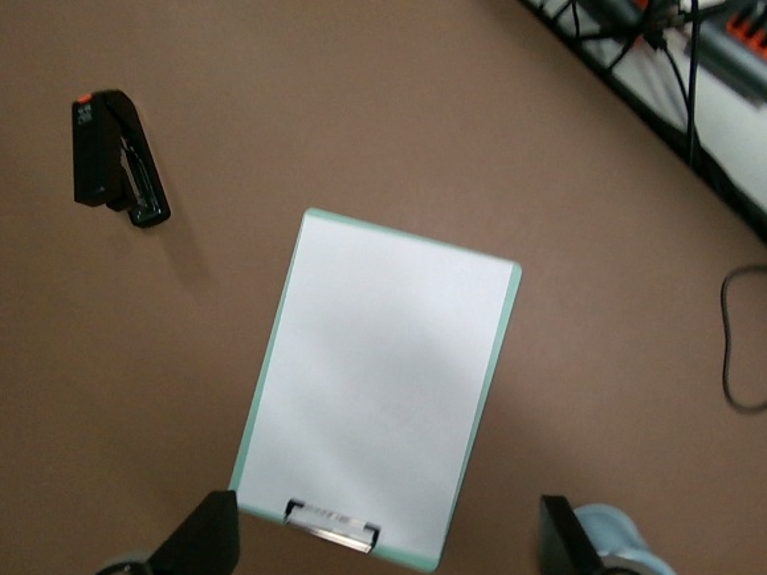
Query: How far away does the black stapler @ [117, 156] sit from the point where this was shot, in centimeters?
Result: roughly 47.2 centimeters
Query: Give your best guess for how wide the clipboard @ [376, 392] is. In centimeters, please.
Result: roughly 22.2 centimeters
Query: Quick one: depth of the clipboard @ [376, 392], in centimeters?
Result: roughly 50.1 centimeters
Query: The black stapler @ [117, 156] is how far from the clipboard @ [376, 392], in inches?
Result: roughly 12.9 inches
